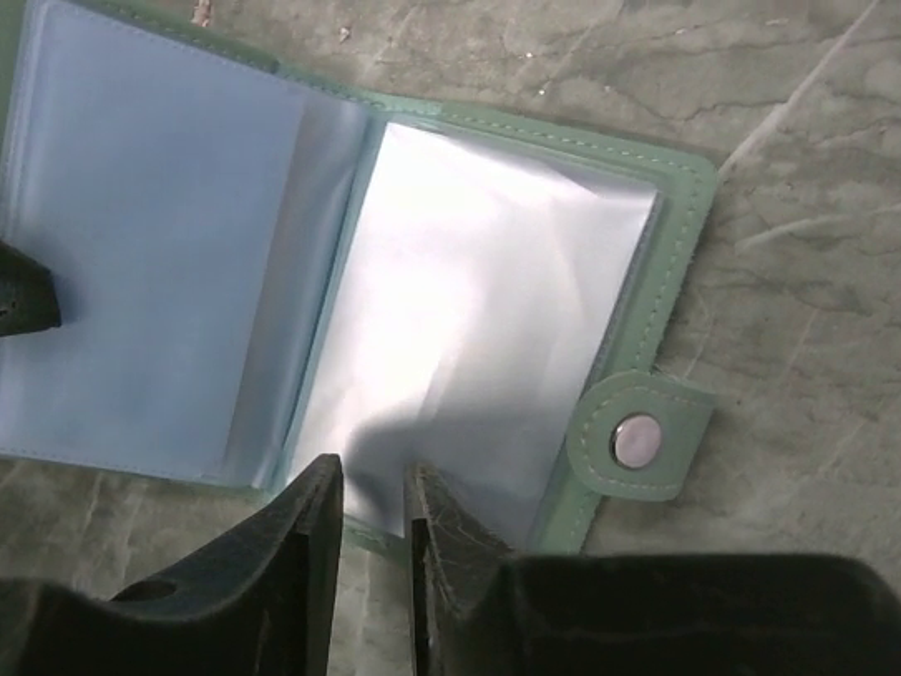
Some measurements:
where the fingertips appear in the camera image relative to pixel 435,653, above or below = above
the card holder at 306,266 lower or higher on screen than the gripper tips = higher
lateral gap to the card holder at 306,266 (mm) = left by 18
